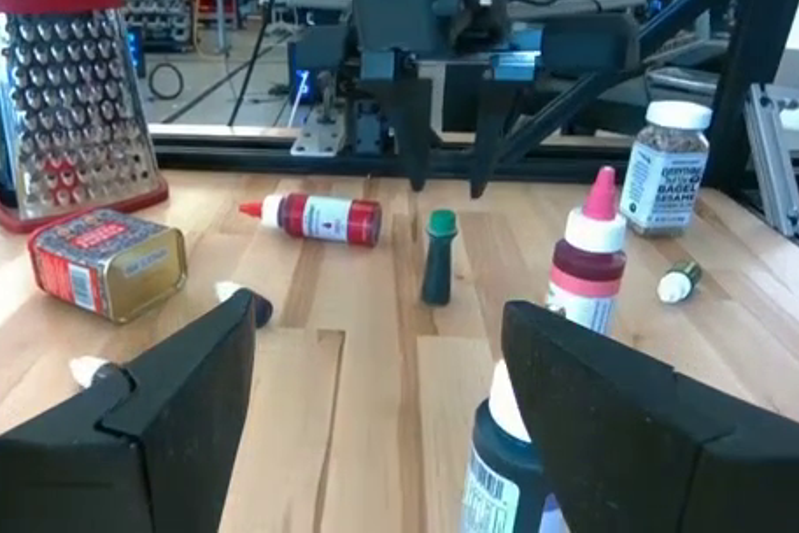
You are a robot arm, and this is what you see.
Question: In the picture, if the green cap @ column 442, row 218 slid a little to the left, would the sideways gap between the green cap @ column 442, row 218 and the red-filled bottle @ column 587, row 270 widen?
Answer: yes

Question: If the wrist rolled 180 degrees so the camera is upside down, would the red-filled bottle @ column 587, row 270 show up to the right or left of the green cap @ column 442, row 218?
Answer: left

